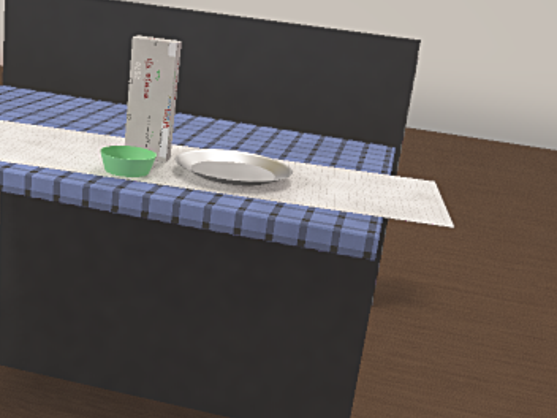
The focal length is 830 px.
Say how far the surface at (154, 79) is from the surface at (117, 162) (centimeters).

14 cm

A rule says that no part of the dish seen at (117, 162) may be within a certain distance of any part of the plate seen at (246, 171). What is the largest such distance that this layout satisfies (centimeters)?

3 cm

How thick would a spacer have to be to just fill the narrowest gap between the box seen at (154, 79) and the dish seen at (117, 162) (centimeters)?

4 cm

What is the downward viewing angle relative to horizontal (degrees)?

17°

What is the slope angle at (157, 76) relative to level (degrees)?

90°

